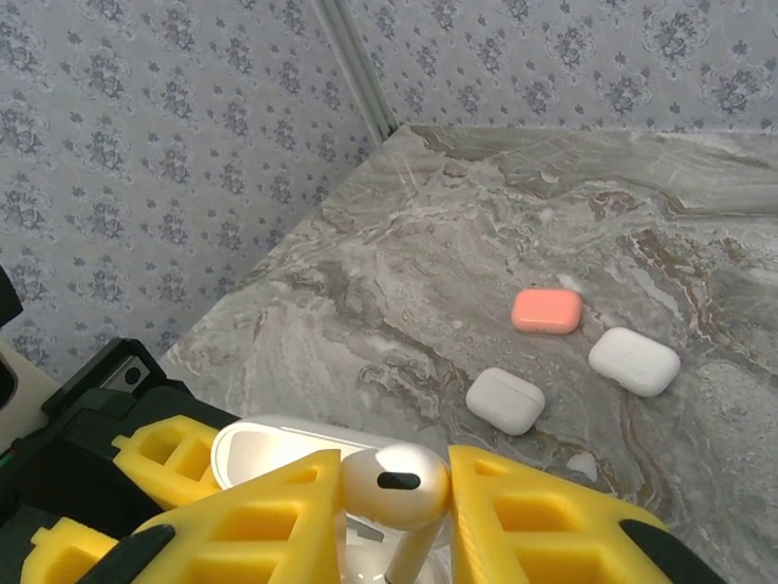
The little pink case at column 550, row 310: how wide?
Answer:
5.8 centimeters
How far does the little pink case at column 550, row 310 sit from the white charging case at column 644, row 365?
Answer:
9.2 centimeters
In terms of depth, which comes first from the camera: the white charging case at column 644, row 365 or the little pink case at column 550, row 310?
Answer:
the white charging case
